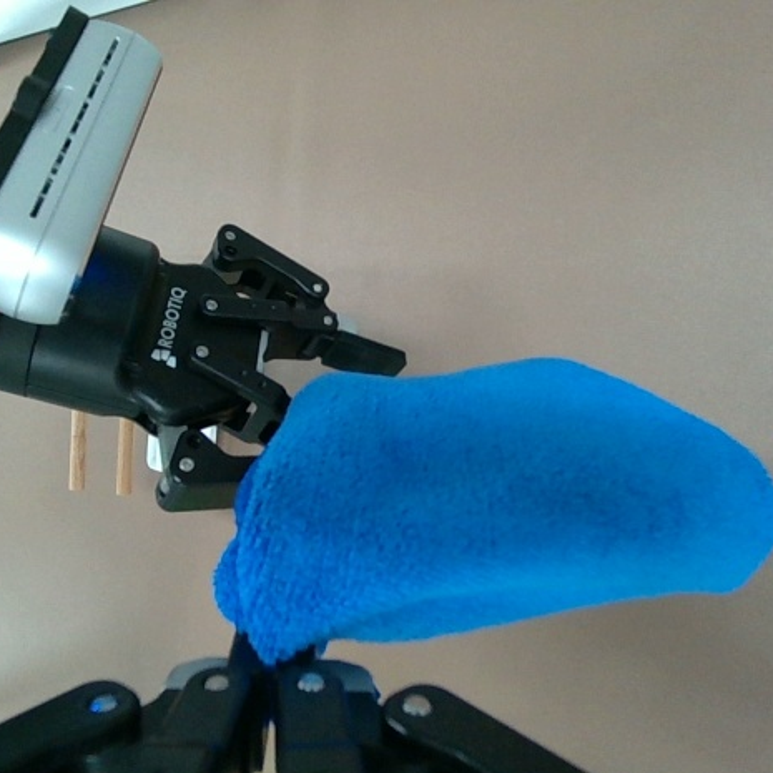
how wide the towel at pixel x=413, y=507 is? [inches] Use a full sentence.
Width-wise, the towel at pixel x=413, y=507 comes in at 2.5 in.
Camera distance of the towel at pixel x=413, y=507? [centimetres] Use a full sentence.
From the lens, the towel at pixel x=413, y=507 is about 14.0 cm away.
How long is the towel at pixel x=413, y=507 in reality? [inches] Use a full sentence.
The estimated length of the towel at pixel x=413, y=507 is 4.8 in.
